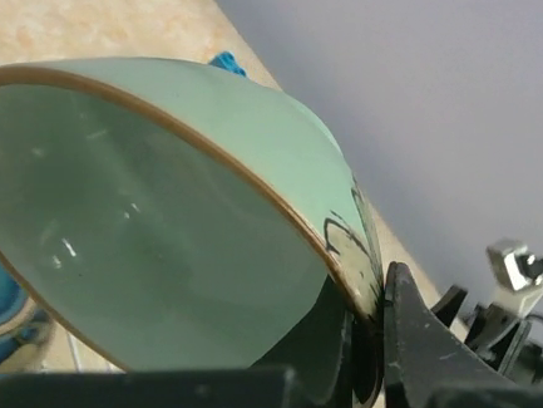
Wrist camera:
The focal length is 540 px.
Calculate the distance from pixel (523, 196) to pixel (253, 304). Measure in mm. 627 mm
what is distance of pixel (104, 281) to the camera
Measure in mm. 180 mm
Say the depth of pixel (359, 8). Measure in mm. 691 mm
